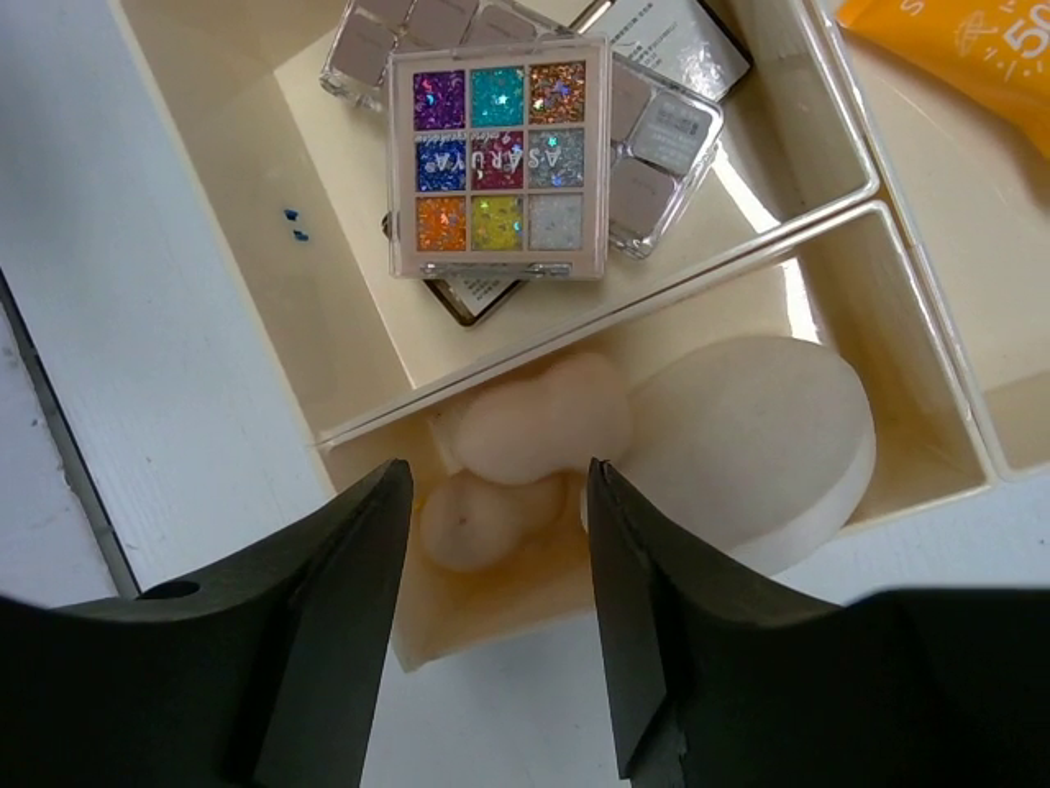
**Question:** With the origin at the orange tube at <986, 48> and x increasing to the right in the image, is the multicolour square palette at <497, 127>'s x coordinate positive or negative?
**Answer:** Negative

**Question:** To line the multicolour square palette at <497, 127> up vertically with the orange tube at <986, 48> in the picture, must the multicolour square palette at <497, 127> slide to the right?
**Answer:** Yes

